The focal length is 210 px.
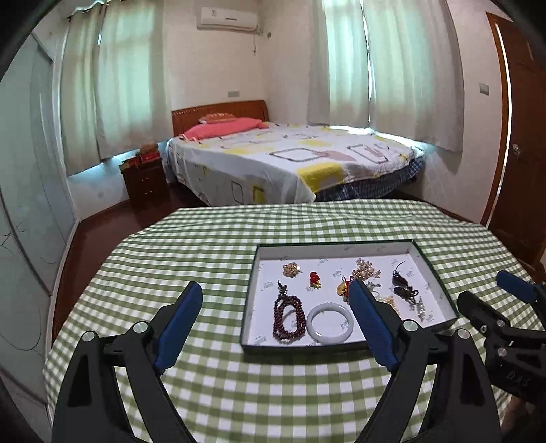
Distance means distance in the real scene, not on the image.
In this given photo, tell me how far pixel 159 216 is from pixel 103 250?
0.62 meters

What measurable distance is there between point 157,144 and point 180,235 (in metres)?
1.87

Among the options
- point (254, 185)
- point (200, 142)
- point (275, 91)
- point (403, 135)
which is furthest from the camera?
point (275, 91)

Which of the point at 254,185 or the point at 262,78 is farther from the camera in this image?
the point at 262,78

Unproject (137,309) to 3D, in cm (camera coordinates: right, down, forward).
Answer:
(-25.2, 14.9, 29.8)

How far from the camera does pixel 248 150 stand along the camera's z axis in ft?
3.34

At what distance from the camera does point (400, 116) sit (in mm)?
1322

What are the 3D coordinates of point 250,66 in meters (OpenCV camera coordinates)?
(-0.350, -2.259, 2.276)

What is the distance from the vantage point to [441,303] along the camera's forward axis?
25.4cm

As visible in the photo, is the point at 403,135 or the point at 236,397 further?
the point at 403,135

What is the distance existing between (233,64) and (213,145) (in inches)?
69.69

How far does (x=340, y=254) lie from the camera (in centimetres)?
39.6

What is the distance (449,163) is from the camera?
3.959 ft

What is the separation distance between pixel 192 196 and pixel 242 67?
193.5 cm

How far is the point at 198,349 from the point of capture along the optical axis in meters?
0.25

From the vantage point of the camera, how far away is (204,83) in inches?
80.60

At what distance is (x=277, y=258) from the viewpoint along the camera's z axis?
40.7 cm
